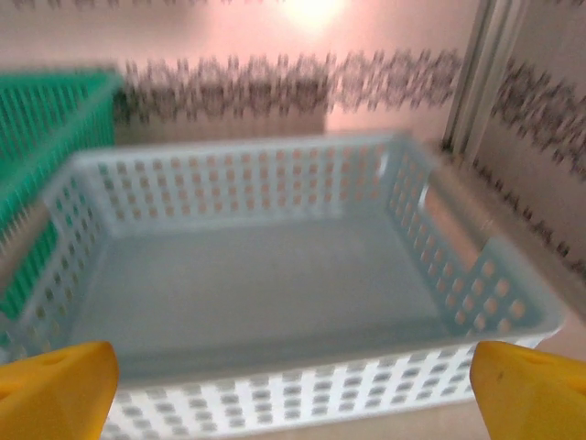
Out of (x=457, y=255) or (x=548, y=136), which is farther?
(x=548, y=136)

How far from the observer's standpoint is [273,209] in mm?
345

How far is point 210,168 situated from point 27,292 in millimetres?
159

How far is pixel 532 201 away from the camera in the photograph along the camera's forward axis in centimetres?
40.4

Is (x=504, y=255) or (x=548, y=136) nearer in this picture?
(x=504, y=255)

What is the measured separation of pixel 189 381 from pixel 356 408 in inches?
4.00

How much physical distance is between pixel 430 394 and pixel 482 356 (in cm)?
13.0

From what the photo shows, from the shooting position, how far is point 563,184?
0.36 metres

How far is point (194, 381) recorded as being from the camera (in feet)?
0.48

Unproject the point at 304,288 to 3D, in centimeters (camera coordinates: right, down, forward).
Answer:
(0.9, 5.1, 28.6)

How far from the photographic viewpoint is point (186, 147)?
0.985ft

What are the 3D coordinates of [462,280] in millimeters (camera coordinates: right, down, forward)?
(112, 37, 237)

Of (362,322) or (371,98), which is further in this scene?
(371,98)

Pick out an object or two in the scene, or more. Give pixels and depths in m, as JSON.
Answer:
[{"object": "blue basket", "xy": [229, 183], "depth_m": 0.323}]

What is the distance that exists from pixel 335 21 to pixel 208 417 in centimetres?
41.7

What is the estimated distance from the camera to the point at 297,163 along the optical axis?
32.1 cm

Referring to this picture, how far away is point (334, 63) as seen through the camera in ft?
1.46

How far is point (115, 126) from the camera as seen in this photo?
46.0cm
